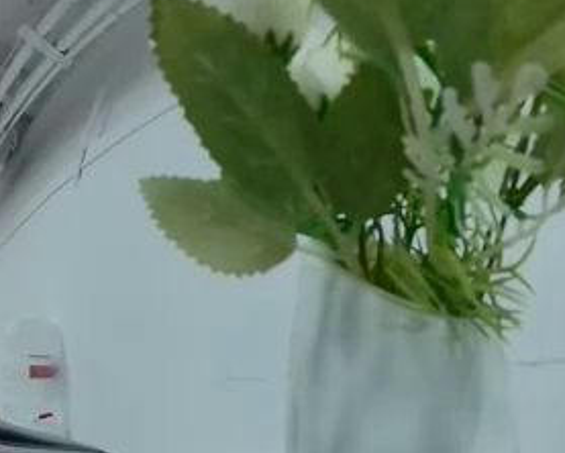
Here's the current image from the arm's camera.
Next: the spot at <156, 166> or the spot at <553, 417>, which is closer to the camera?
(A) the spot at <156, 166>
(B) the spot at <553, 417>
(B) the spot at <553, 417>
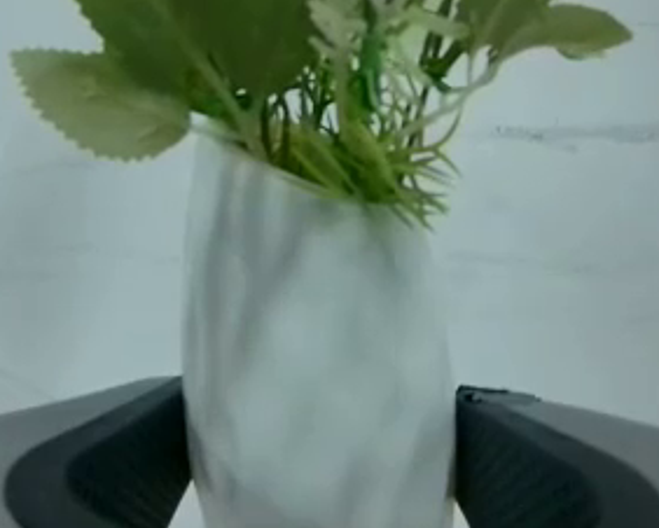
Next: the spot at <585, 344> or the spot at <36, 253>, which is closer to the camera?
(A) the spot at <36, 253>
(B) the spot at <585, 344>
(B) the spot at <585, 344>
